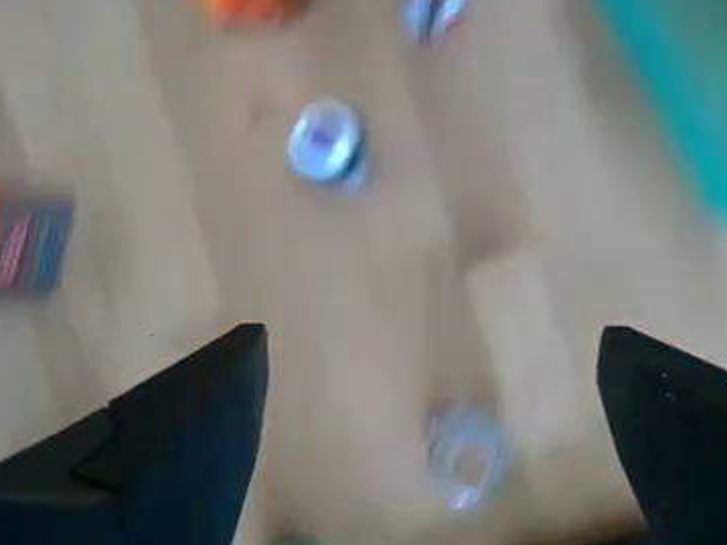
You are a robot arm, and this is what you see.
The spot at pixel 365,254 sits 15.2in from the camera.
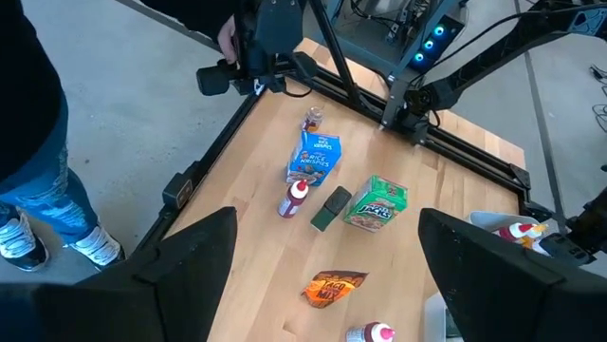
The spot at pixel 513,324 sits 2.6in from the camera.
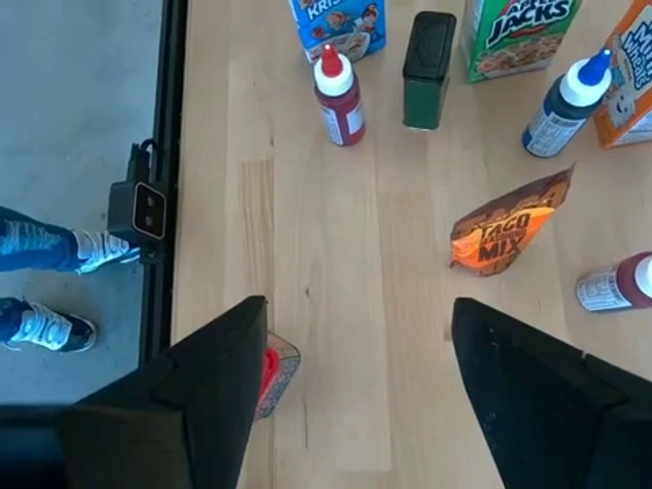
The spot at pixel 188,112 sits 17.4in from the camera.
